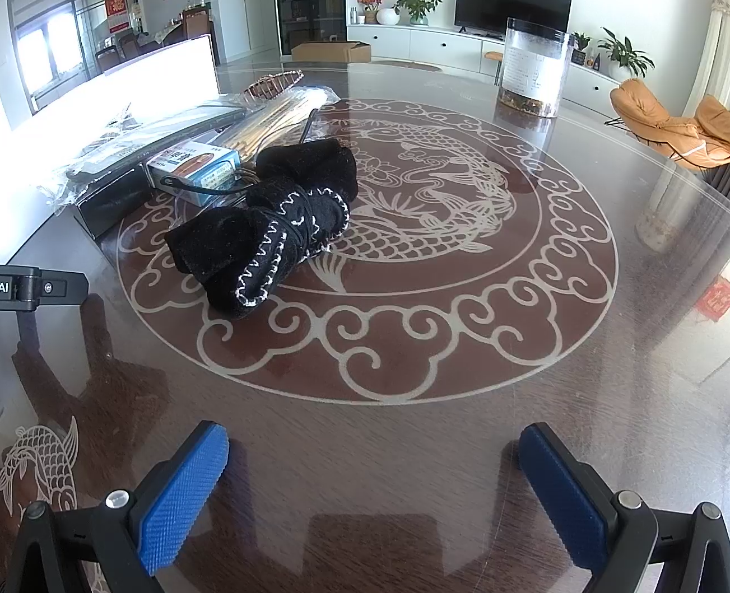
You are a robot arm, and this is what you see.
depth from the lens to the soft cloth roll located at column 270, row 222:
13.3 cm
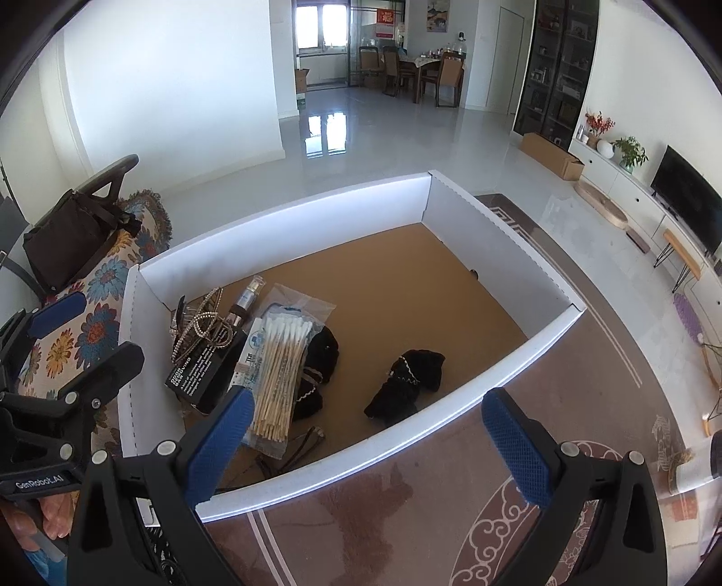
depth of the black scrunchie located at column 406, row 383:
26.8 cm
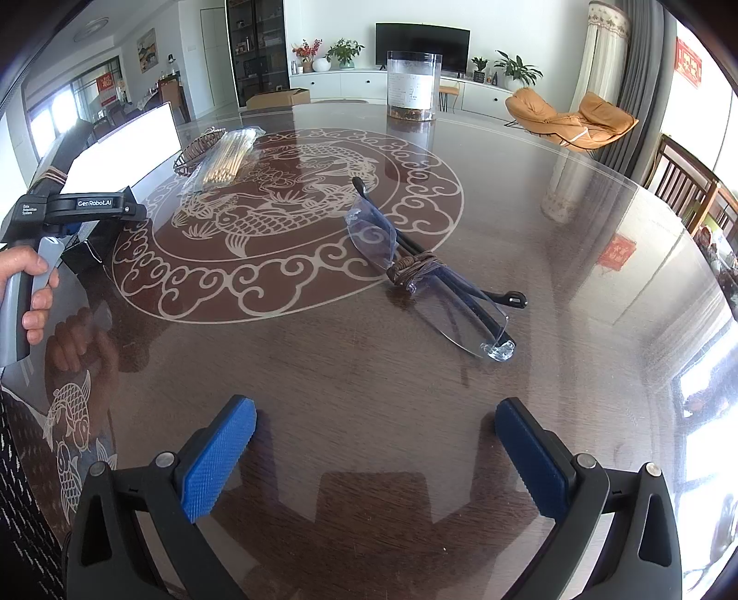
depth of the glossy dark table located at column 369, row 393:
12.0 cm
